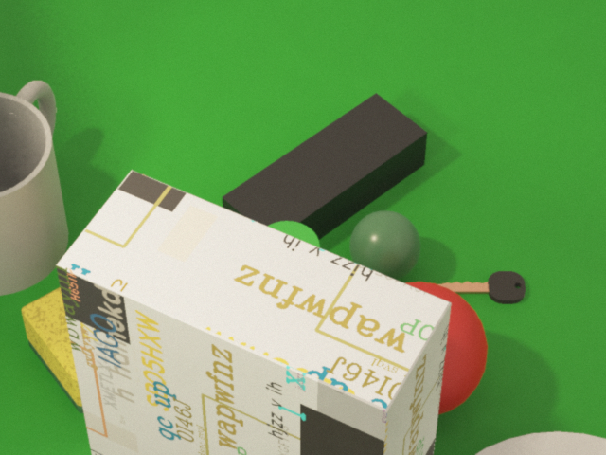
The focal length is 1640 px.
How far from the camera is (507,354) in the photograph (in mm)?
892

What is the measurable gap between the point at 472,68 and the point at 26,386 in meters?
0.349

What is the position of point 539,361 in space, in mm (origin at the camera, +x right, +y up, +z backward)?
(128, -73, -889)

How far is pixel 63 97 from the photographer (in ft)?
3.325

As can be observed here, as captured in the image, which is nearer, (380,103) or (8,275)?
(8,275)

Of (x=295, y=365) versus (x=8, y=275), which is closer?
(x=295, y=365)

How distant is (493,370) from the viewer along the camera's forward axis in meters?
0.886

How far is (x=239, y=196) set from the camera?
92.5 cm

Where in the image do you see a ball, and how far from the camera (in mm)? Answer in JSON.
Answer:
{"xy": [385, 244], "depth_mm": 894}

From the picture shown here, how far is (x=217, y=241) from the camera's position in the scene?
697mm

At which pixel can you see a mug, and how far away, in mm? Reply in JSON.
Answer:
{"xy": [35, 197], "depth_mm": 876}

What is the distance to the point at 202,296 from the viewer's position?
0.679 metres

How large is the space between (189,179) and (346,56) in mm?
139

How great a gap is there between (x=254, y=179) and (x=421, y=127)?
0.124 m

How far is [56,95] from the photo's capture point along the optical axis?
1015 millimetres

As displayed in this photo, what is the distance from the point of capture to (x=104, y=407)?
76.3 centimetres

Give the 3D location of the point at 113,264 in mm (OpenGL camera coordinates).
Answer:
(-80, -16, -689)

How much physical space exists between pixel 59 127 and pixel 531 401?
334 mm

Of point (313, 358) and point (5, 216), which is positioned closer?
point (313, 358)
